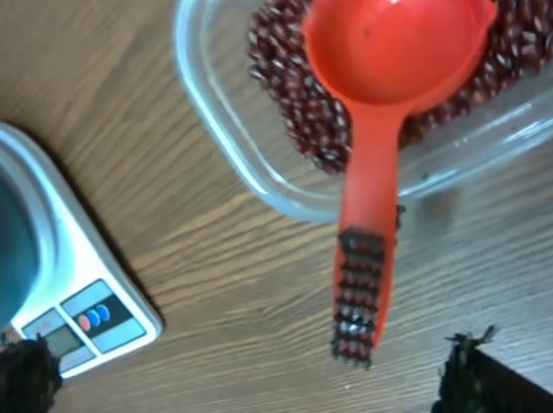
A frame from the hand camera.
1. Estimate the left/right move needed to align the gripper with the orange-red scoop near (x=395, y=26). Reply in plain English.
Something like 5.3 centimetres to the right.
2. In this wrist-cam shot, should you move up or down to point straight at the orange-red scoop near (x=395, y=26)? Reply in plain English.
Up in the wrist-cam view.
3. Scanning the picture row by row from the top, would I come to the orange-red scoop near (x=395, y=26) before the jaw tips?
Yes.
